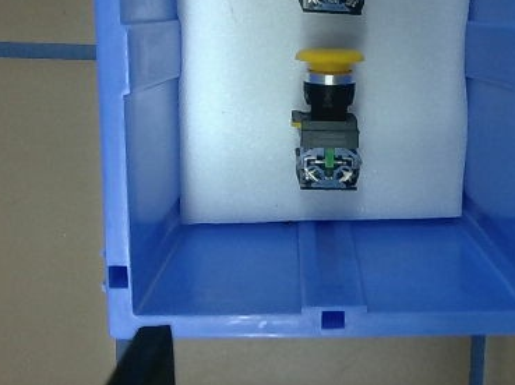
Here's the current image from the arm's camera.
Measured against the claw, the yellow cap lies left.
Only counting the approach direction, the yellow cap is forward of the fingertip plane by 8.1 inches.
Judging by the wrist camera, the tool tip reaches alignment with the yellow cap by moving up.
